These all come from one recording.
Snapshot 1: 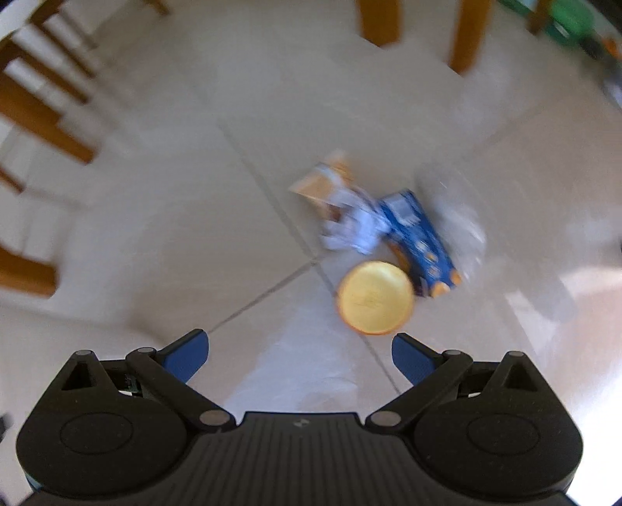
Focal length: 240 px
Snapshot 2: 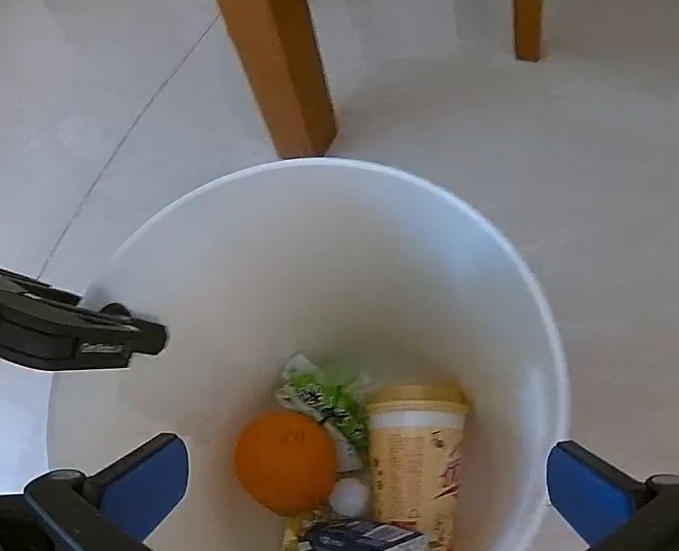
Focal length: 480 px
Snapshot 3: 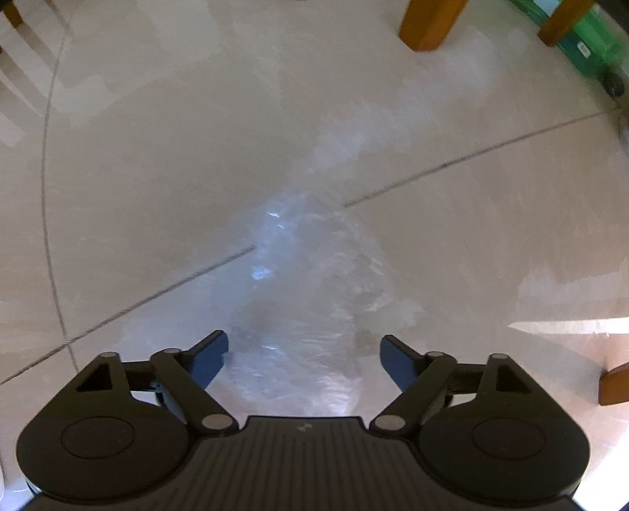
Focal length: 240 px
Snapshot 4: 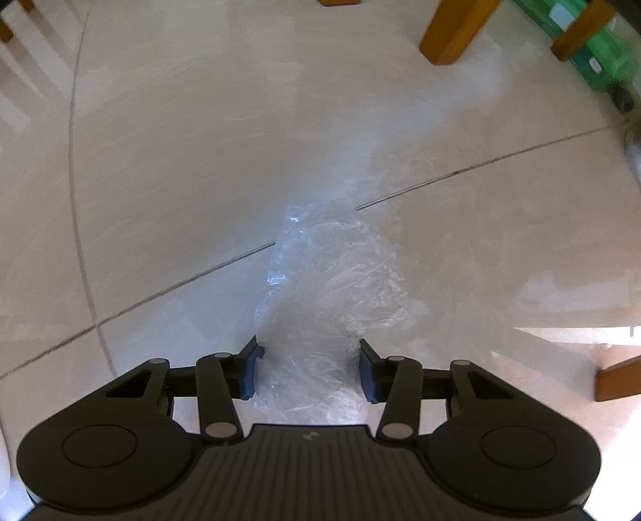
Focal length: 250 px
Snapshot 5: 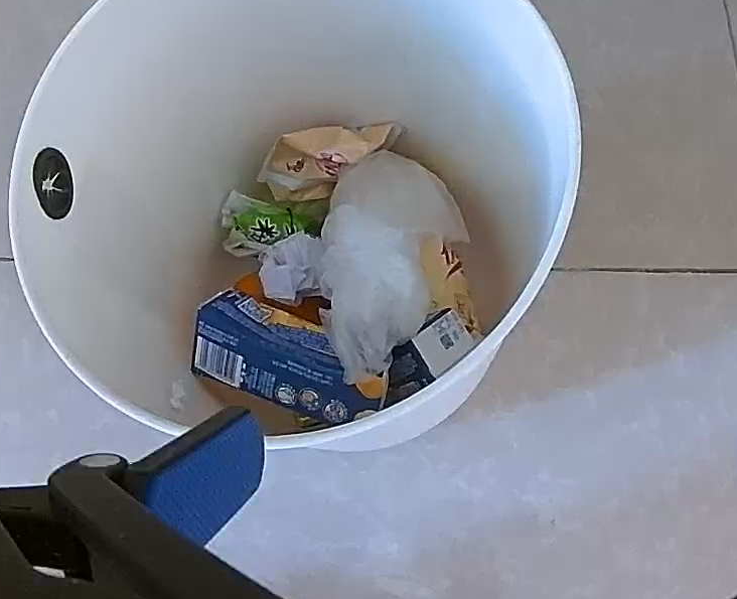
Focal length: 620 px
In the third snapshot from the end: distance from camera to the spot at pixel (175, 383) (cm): 7
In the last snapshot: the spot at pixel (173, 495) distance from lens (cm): 11
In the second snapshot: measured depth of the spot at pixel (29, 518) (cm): 7
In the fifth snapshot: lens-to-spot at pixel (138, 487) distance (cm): 10
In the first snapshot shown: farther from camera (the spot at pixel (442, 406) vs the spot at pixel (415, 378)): spot at pixel (415, 378)
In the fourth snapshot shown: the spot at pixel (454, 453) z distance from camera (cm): 4
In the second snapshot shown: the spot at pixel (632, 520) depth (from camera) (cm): 7
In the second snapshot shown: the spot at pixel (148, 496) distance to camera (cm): 11
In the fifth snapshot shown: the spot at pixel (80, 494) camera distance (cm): 9
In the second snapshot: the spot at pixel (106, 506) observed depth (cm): 9
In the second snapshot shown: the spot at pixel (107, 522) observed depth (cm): 7
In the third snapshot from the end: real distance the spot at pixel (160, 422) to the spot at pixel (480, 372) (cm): 11
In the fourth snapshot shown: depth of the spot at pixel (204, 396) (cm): 7
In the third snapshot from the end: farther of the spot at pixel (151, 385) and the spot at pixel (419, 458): spot at pixel (151, 385)
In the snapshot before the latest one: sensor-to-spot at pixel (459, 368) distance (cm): 8
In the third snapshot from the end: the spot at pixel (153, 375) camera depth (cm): 7
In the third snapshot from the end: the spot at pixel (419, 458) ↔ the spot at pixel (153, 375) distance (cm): 10
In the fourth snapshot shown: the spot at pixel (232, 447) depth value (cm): 5
